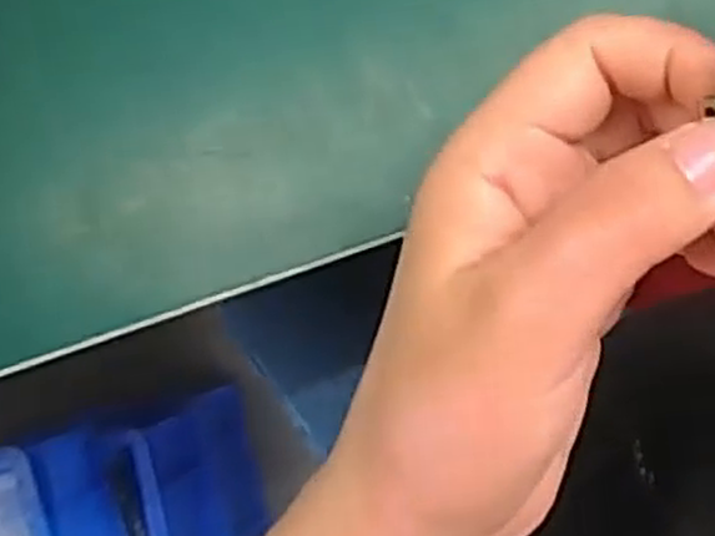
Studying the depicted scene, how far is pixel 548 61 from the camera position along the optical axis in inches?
7.41

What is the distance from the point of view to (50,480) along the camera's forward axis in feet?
2.693

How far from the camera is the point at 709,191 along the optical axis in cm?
16.4

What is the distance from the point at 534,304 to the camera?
165 millimetres

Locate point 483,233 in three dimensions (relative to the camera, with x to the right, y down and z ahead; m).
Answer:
(0.025, -0.007, 0.184)

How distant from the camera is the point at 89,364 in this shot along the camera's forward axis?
34.52 inches

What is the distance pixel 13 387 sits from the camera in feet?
2.750

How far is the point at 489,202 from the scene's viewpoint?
0.187 meters

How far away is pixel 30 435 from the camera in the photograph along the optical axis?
2.777 ft

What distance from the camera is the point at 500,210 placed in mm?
186
